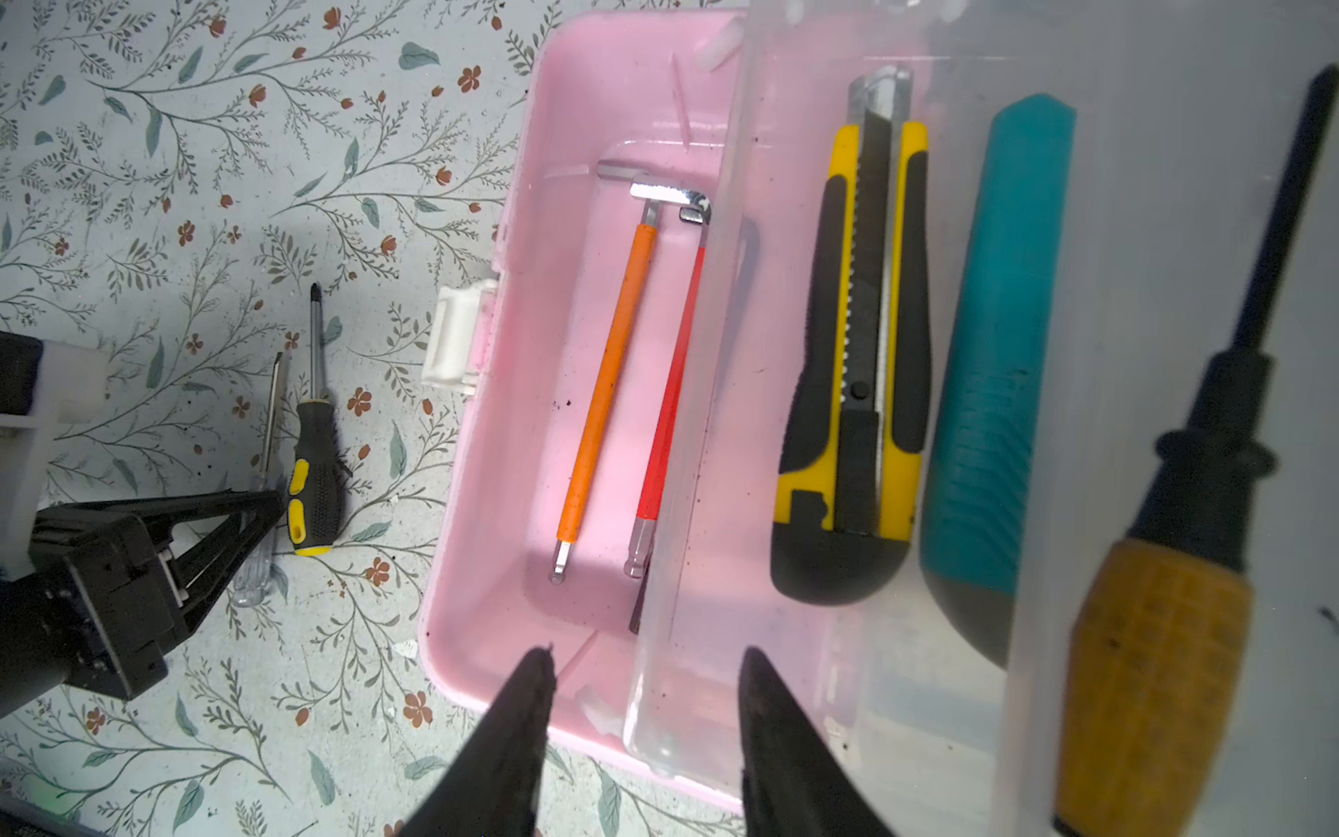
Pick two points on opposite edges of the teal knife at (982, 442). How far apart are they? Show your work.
Real size ≈ 15.1 cm
Endpoints: (959, 633), (1026, 98)
Size in the image = √((1026 - 959)² + (633 - 98)²) = 539 px
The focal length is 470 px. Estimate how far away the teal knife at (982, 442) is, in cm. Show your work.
Distance from the camera = focal length × real size / size in the image = 470 × 15.1 / 539 = 13.2 cm
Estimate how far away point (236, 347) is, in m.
0.315
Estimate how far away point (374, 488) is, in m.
0.280
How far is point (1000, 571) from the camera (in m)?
0.124
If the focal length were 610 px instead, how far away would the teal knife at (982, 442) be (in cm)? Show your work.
Distance from the camera = focal length × real size / size in the image = 610 × 15.1 / 539 = 17.1 cm
